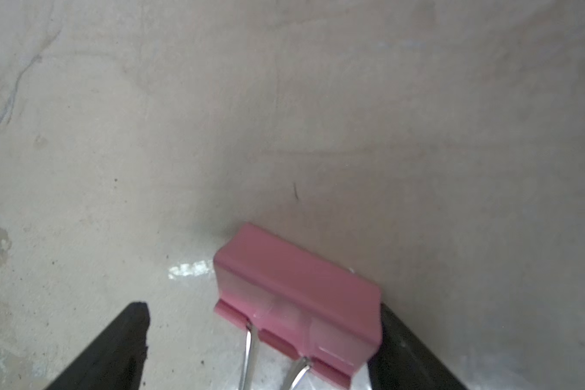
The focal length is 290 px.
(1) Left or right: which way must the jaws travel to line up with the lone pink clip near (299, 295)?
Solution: right
